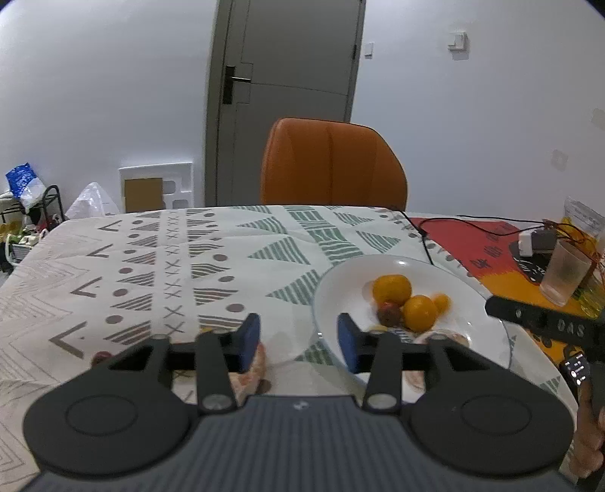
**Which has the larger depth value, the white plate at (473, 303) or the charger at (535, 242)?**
The charger

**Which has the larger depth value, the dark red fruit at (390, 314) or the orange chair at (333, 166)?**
The orange chair

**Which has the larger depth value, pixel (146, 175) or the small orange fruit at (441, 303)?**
Pixel (146, 175)

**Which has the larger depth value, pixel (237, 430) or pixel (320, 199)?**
Pixel (320, 199)

